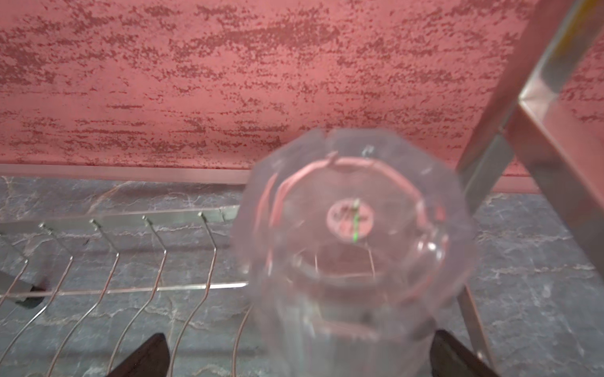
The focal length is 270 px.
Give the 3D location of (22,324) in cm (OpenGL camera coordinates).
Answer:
(-22.2, -10.1, -20.2)

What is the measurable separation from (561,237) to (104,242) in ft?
1.30

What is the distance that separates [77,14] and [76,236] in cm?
17.8

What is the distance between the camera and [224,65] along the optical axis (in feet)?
0.71

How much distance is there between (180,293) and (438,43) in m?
0.26

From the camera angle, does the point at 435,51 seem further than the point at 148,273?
No

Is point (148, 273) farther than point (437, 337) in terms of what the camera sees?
Yes

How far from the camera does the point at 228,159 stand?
11.81 inches

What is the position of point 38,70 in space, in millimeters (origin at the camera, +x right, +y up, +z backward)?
(-235, 98, -234)

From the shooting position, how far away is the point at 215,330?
19.3 cm

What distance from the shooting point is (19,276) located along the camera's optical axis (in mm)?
223

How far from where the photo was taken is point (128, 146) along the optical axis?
0.30 meters

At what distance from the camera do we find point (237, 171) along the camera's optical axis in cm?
30.5

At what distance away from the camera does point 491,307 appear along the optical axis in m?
0.19

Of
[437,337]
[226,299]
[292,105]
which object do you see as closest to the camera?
[437,337]

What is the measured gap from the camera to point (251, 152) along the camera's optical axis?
290 millimetres

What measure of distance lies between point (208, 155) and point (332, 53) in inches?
6.73

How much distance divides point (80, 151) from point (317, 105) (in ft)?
0.96

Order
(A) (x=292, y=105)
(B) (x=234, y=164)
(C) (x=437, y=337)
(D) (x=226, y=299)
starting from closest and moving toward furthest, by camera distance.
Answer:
(C) (x=437, y=337) → (D) (x=226, y=299) → (A) (x=292, y=105) → (B) (x=234, y=164)

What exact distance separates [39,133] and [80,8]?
0.18 meters

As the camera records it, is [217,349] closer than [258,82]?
Yes

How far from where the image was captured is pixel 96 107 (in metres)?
0.26

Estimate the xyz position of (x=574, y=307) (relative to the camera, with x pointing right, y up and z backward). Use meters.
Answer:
(0.191, -0.079, -0.190)
